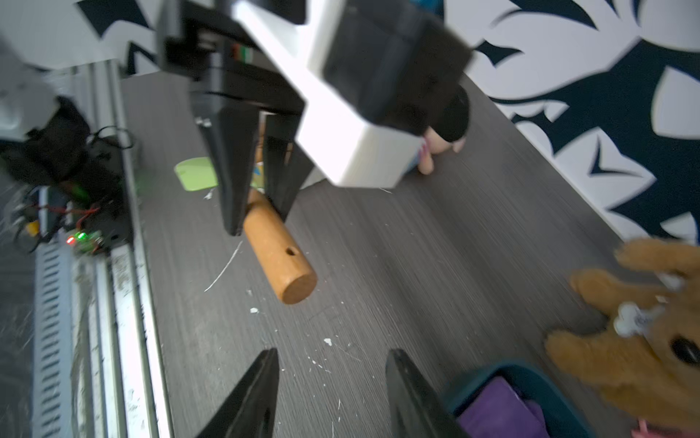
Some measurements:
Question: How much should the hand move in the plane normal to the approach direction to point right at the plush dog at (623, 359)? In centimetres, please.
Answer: 31.9cm right; 16.4cm down

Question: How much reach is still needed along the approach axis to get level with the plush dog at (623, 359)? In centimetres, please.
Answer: 12.1cm

